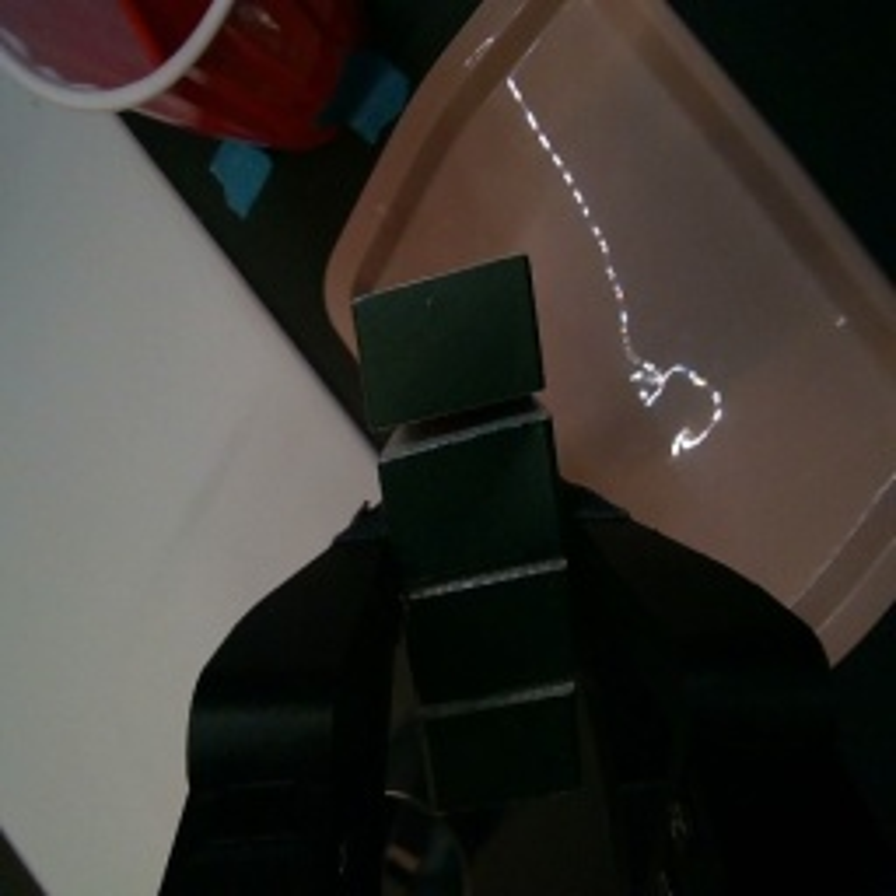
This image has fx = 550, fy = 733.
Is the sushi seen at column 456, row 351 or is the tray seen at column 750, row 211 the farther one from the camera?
The tray
